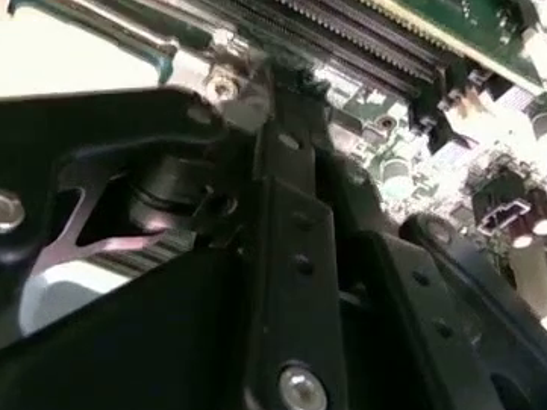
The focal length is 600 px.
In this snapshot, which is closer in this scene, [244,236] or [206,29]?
[244,236]

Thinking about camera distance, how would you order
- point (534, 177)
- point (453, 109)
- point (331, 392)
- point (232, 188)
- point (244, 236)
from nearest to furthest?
point (331, 392) → point (244, 236) → point (232, 188) → point (453, 109) → point (534, 177)

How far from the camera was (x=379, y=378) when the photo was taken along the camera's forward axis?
8.2 cm

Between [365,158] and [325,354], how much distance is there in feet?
0.356

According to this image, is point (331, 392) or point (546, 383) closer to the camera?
point (331, 392)

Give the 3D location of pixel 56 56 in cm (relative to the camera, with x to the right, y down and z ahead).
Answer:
(-5.5, -3.8, 14.7)

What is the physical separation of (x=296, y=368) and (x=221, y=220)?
45 mm

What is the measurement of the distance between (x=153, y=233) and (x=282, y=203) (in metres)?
0.029

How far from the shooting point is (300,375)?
67 millimetres

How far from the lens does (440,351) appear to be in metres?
0.080

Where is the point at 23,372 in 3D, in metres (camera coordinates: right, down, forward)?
(-0.025, 0.017, 0.060)

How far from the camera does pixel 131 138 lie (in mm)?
96

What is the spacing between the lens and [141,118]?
0.330 feet

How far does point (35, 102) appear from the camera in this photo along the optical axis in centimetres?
9.0

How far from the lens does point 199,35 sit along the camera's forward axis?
0.144 m

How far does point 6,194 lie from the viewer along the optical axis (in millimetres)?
73

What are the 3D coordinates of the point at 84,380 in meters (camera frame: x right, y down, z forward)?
(-0.019, 0.018, 0.062)

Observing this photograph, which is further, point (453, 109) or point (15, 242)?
point (453, 109)

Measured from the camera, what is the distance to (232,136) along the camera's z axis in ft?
0.384

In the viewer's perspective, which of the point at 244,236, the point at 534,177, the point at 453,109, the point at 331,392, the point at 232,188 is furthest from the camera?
the point at 534,177

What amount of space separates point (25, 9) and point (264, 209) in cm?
8.7

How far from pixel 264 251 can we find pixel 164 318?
0.053ft

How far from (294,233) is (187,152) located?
1.11 inches
